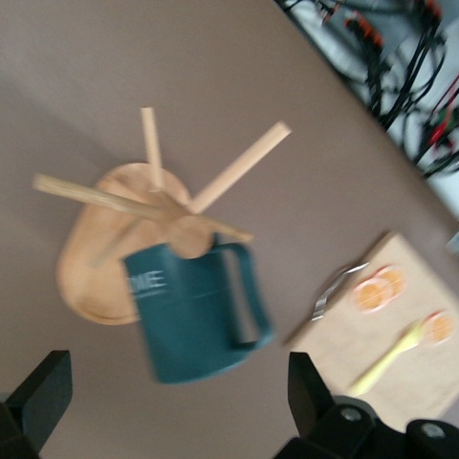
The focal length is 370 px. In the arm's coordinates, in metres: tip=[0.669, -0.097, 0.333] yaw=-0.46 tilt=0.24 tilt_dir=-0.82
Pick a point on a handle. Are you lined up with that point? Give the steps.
Handle: at (234, 248)
Going straight down, the gripper lands at: (156, 301)
Offset right in the picture ≈ 0.054 m
Offset up in the picture ≈ 0.035 m
Picture right, in the arm's axes = (cos(yaw), sin(yaw)) = (cos(-0.46), sin(-0.46)) = (0.896, -0.444)
Picture up, in the arm's axes = (-sin(yaw), cos(yaw)) = (0.444, 0.896)
Move = offset right × picture right + offset up × picture up = 0.054 × (0.896, -0.444) + 0.035 × (0.444, 0.896) = (0.064, 0.007) m
New position = tip + move = (0.669, -0.097) + (0.064, 0.007) = (0.733, -0.090) m
Length of the move = √(0.064² + 0.007²) = 0.064 m
Lined up (within 0.02 m)? 0.064 ≥ 0.02, so no
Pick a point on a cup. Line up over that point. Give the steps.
Cup: at (184, 296)
Going straight down, the gripper lands at: (156, 301)
Offset right in the picture ≈ 0.017 m
Offset up in the picture ≈ 0.004 m
Picture right, in the arm's axes = (cos(yaw), sin(yaw)) = (cos(-0.46), sin(-0.46)) = (0.896, -0.444)
Picture up, in the arm's axes = (-sin(yaw), cos(yaw)) = (0.444, 0.896)
Move = offset right × picture right + offset up × picture up = 0.017 × (0.896, -0.444) + 0.004 × (0.444, 0.896) = (0.017, -0.004) m
New position = tip + move = (0.669, -0.097) + (0.017, -0.004) = (0.686, -0.101) m
Length of the move = √(0.017² + (-0.004)²) = 0.017 m
Lined up to begin with (within 0.02 m)? 0.017 < 0.02, so yes
